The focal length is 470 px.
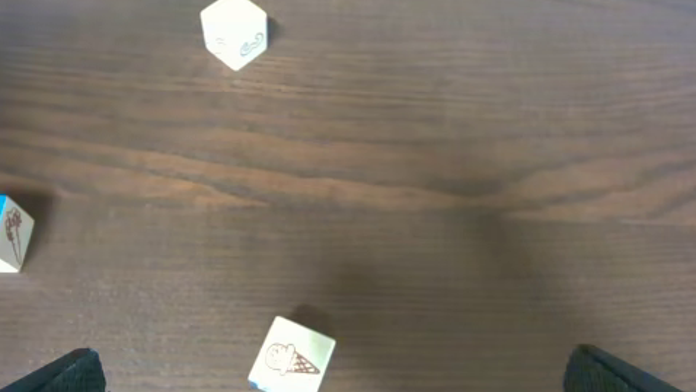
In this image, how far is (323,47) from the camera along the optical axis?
1.082 feet

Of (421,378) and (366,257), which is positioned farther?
(366,257)

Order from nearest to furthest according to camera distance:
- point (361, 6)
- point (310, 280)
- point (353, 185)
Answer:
1. point (310, 280)
2. point (353, 185)
3. point (361, 6)

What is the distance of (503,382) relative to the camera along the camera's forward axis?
0.242 m

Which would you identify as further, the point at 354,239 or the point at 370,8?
the point at 370,8

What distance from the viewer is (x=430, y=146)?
304 mm

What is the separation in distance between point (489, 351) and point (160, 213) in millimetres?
193

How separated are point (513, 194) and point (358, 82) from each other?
0.123 metres

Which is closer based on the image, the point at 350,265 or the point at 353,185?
the point at 350,265

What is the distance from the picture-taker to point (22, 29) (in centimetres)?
30.2

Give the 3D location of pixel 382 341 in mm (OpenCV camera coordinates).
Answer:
(18, 75, 243)

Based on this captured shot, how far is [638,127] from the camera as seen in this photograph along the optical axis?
1.100 ft

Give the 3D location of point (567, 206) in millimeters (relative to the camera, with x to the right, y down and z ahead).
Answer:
(135, 6, 297)

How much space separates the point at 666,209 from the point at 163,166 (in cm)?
31.2

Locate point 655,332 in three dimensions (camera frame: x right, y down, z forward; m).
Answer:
(0.172, 0.077, 0.266)

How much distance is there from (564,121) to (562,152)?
1.01 inches

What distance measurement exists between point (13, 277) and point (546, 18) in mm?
397

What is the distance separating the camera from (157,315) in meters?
0.233

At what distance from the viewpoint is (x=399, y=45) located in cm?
34.0

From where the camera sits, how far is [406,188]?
0.287 meters

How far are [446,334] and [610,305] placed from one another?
10.0 centimetres

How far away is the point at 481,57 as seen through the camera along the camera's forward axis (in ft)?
1.133

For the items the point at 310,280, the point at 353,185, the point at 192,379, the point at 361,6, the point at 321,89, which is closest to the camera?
the point at 192,379
